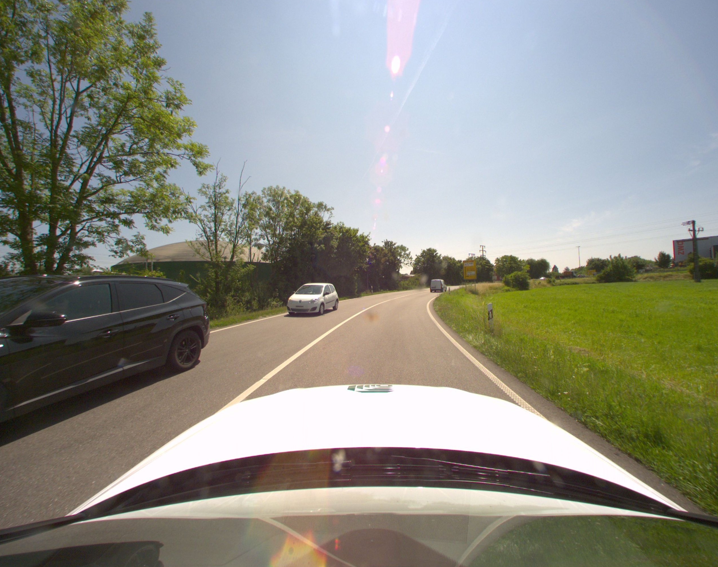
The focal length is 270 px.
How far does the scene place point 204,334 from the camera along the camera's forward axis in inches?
208

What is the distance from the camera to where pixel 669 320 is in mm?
13319

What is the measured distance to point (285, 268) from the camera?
2056 centimetres

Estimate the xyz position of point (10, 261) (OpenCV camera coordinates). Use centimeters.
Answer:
(-831, -53, 679)

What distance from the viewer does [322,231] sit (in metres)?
22.6

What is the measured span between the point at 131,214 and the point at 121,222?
0.95 metres

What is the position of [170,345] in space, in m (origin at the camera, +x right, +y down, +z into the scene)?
(-3.03, 0.98, 4.52)

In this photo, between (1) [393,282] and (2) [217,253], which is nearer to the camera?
(2) [217,253]

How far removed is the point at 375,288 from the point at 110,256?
31.3 meters

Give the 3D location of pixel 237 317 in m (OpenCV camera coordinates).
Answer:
(-4.91, 1.36, 11.29)

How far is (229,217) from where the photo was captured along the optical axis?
554 inches

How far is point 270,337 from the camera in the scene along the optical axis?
7.75 metres

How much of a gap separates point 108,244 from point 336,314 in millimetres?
8338

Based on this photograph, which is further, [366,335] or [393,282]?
[393,282]

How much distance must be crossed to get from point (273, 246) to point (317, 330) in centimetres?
1146

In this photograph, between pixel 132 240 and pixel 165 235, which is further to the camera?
pixel 165 235

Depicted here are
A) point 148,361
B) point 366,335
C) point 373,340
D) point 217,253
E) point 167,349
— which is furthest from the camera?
point 217,253

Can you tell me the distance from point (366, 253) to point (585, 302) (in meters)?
21.9

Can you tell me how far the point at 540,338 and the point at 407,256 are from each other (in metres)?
41.0

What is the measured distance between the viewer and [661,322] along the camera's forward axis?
40.4 ft

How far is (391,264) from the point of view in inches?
1715

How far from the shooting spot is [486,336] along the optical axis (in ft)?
21.3

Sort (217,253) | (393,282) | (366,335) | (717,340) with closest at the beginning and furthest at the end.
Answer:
1. (366,335)
2. (717,340)
3. (217,253)
4. (393,282)
